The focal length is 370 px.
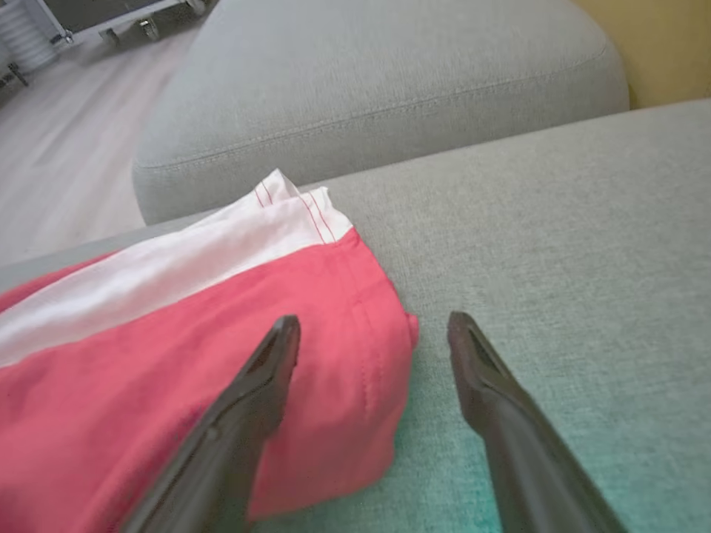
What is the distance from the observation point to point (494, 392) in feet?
0.24

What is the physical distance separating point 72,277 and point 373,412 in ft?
0.51

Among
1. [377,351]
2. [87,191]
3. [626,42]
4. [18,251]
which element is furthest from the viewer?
[87,191]

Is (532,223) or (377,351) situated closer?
(377,351)

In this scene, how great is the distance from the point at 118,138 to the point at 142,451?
61.40 inches

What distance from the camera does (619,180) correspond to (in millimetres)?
181

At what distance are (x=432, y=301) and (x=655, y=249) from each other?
95 mm

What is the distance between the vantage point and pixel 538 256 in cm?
15.6

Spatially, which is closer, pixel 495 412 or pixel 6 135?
pixel 495 412

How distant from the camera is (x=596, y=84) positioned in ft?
1.19

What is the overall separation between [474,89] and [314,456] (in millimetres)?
367

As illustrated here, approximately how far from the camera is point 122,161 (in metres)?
1.23

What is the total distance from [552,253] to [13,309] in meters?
0.24

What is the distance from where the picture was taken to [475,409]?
0.08 metres

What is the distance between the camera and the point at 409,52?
380mm

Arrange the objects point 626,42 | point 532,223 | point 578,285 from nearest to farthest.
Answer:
point 578,285, point 532,223, point 626,42

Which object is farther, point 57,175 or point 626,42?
point 57,175

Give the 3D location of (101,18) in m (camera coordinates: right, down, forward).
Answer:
(-1.325, -1.294, 1.983)

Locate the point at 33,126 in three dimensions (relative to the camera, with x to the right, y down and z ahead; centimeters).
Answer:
(-146.0, -63.4, 170.3)

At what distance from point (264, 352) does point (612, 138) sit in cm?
23.1

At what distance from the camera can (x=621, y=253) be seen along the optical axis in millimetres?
148

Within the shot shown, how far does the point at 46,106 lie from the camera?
186.0 centimetres

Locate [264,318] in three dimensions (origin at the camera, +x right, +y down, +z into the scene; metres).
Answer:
(-0.035, 0.020, 0.141)
